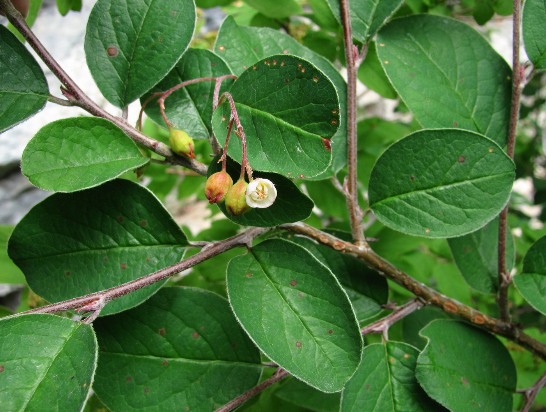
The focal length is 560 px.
**Question:** Identify whichever of pixel (213, 69) and the immature fruit seen at (237, 199) lies farther from the camera. Tell me briefly.
**Answer:** It would be pixel (213, 69).

**Question:** So how much further back is pixel (226, 335) than pixel (288, 193), then? (in m) Tell me briefly.
**Answer:** by 0.023 meters

**Question:** Are the camera and the green leaf seen at (96, 243) less than 0.3 meters apart?
**Answer:** Yes

**Question:** What's the range from the camera to the brown stem seen at (151, 277)? (in m) Tell me briefly.
**Answer:** Approximately 0.119 meters.

**Question:** Tell me the distance between the camera and pixel (486, 170). (in m) Tell me briefly.
**Answer:** Pixel (486, 170) sits about 0.132 meters away.

